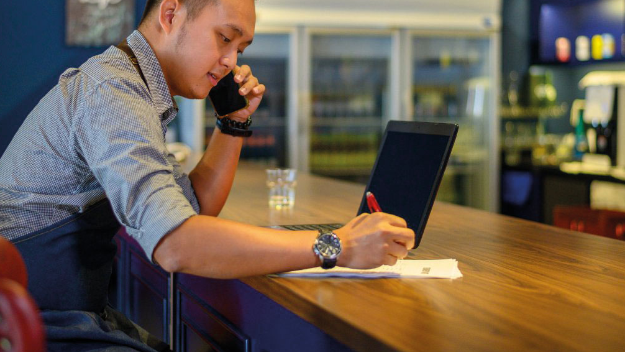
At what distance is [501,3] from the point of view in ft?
19.0

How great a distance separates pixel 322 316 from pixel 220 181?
884 millimetres

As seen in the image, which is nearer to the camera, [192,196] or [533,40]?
[192,196]

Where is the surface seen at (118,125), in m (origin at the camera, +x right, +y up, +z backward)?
(-0.33, 0.09, -1.20)

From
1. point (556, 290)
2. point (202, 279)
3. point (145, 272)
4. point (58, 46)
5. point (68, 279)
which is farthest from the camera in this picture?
point (58, 46)

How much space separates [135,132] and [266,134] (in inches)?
171

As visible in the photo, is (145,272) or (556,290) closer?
(556,290)

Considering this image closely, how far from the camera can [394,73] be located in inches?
217

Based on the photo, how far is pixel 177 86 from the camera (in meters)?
1.55

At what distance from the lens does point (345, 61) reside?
18.5 ft

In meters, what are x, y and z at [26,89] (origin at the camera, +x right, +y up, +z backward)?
(-2.03, 0.62, -5.03)

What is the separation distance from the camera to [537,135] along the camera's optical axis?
585 cm

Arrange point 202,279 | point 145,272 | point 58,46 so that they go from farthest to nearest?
1. point 58,46
2. point 145,272
3. point 202,279

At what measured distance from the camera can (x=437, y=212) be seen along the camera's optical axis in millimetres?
2148

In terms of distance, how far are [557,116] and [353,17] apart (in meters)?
2.03

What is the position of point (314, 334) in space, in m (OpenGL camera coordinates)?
(0.00, -0.26, -1.14)

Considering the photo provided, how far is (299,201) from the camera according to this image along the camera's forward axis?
239cm

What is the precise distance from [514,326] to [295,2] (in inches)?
178

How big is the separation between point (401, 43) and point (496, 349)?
15.8ft

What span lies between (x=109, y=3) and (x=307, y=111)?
164cm

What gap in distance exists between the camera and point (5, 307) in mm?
545

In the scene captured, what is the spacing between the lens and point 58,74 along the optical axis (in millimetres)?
5005

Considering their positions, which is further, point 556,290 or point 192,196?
point 192,196
